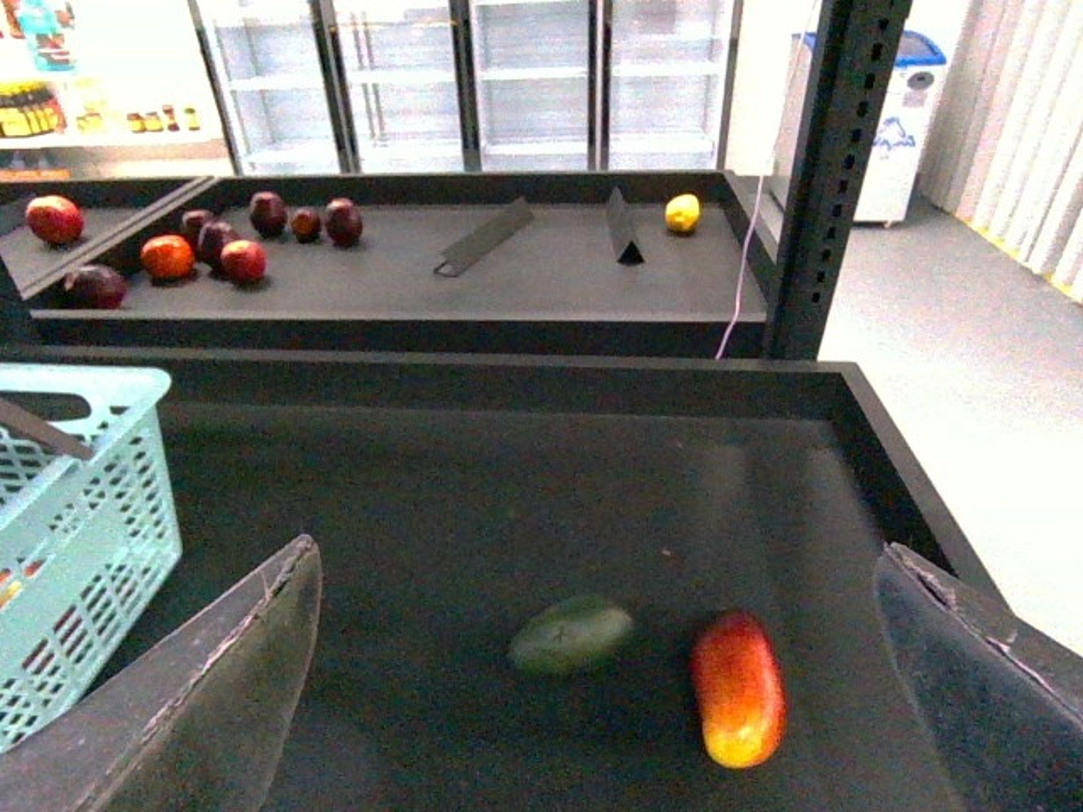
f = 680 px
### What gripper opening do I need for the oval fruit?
62 mm

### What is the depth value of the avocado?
508 mm

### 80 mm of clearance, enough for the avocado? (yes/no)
yes

